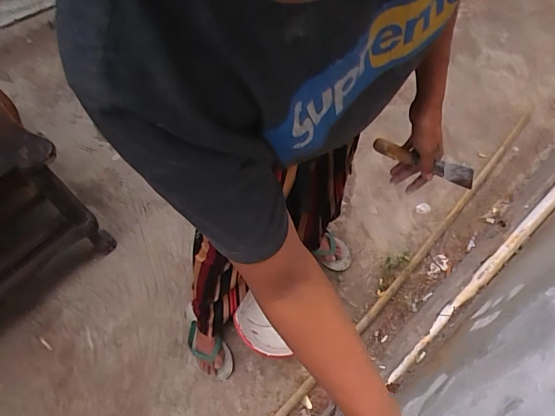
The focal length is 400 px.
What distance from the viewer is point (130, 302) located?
1296mm

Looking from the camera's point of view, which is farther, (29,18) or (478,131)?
(29,18)

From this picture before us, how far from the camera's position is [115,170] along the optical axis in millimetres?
1549

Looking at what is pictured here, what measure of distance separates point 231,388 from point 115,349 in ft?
1.224

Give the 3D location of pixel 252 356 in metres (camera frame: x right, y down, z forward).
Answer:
(-0.076, 0.451, 1.214)

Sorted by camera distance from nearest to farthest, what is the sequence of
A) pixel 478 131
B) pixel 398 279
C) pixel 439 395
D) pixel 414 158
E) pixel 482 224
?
1. pixel 414 158
2. pixel 439 395
3. pixel 398 279
4. pixel 482 224
5. pixel 478 131

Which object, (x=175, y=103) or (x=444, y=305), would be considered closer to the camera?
(x=175, y=103)

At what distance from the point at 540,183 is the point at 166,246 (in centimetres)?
137.3

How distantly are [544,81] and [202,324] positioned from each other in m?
1.756

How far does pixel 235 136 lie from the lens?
26.9cm

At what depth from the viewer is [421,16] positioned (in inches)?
12.22

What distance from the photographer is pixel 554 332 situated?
2.058ft

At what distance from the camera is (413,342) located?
117.4cm

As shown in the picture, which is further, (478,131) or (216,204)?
(478,131)

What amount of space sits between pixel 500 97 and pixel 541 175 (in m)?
0.418

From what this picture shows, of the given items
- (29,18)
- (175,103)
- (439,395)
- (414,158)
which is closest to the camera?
(175,103)

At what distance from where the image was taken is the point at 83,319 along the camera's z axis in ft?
4.145

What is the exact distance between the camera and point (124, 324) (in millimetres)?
1264

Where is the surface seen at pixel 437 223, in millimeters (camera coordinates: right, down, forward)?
(561, 54, 1410)

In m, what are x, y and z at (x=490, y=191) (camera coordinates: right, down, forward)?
(0.788, -0.062, 1.486)

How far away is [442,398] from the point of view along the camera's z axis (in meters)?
0.776

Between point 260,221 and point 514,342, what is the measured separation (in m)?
0.621

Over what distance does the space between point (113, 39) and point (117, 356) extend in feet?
3.938
